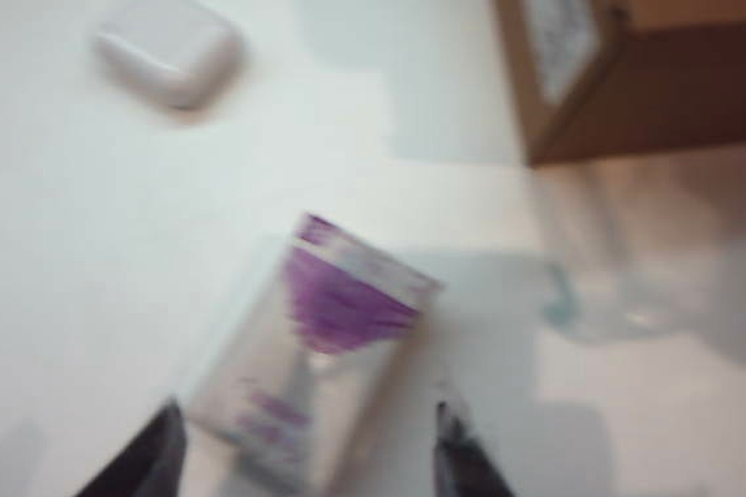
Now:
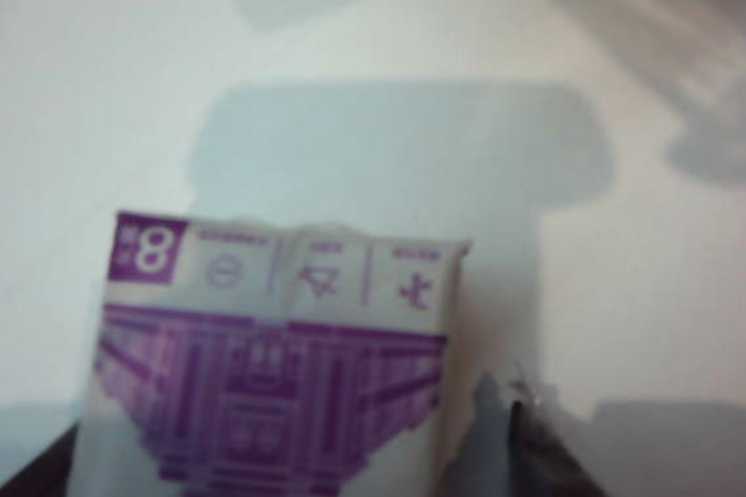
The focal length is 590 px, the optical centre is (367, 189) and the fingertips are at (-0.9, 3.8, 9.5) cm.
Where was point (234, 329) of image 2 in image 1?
[340, 275]
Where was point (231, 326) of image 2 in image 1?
[340, 273]
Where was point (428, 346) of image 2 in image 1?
[405, 310]
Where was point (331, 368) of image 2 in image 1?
[362, 302]
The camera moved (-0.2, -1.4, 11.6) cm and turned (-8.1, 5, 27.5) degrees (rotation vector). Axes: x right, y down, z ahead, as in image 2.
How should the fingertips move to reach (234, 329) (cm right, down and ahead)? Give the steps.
Match in image 1: (340, 275)
Lens distortion: small
Without the rotation = (340, 275) rotated by (8.1, -5, -27.5) degrees = (314, 209)
Shift in y = 209 - 329 = -120 px
Pixels from centre = 209 - 189 = 20 px
Depth = (focal length * move down - pixels from centre * move ahead) / shift = (590 * (-1.4) - 20 * 11.6) / (-120) = (-826 - 232) / (-120) = -1058 / (-120) = 8.8 cm
Right of the camera = (x - centre x) * depth / focal length = (234 - 367) * 8.8 / 590 = -2.0 cm
Down from the camera = (y - centre y) * depth / focal length = (329 - 189) * 8.8 / 590 = 2.1 cm
From the fingertips = (right, down, depth) - fingertips = (-2.0, 2.1, 8.8) - (-0.9, 3.8, 9.5) = (-1.1, -1.7, -0.7) cm
Would the fingertips close on that exact spot? maybe
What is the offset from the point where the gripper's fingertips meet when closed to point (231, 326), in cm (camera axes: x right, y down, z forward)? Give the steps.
Match in image 1: (340, 273)
Lens distortion: small
Without the rotation = (340, 273) rotated by (8.1, -5, -27.5) degrees = (313, 207)
Shift in y = 207 - 326 = -119 px
Pixels from centre = 207 - 189 = 18 px
Depth = (focal length * move down - pixels from centre * move ahead) / shift = (590 * (-1.4) - 18 * 11.6) / (-119) = (-826 - 208.8) / (-119) = -1034.8 / (-119) = 8.7 cm
Right of the camera = (x - centre x) * depth / focal length = (231 - 367) * 8.7 / 590 = -2.0 cm
Down from the camera = (y - centre y) * depth / focal length = (326 - 189) * 8.7 / 590 = 2.0 cm
From the fingertips = (right, down, depth) - fingertips = (-2.0, 2.0, 8.7) - (-0.9, 3.8, 9.5) = (-1.1, -1.8, -0.8) cm
Would the fingertips close on that exact spot? no
